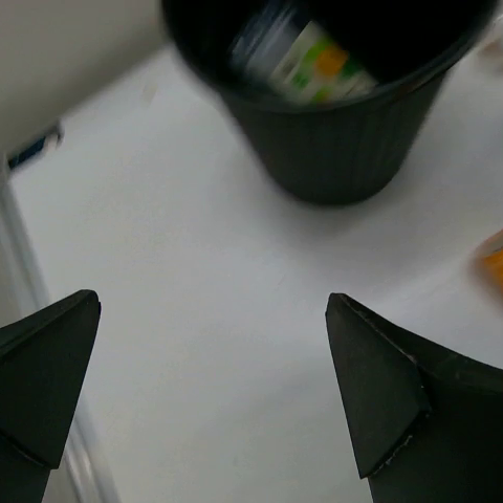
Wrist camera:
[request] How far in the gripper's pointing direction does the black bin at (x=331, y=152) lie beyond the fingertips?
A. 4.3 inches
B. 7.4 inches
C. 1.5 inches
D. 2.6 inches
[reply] B. 7.4 inches
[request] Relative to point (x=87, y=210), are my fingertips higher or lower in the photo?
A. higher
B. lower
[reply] B. lower
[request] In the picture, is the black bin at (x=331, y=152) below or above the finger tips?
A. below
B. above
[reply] B. above
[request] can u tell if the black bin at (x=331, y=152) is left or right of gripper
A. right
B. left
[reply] A. right
